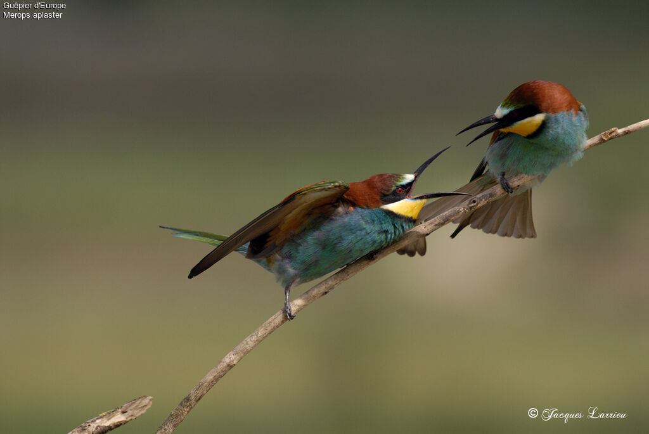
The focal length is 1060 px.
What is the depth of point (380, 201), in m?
0.680
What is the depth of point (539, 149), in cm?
71.3
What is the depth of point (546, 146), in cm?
70.7
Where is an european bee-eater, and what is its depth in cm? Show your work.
Pixel: (322, 228)
Edges: (189, 272), (457, 194)
Apparent size = √((457 - 189)² + (272 - 194)²) = 279 px
Physical size ≈ 17.8 cm
Distance from the camera = focal length · physical size / apparent size = 1060 · 17.8 / 279 = 67.6 cm
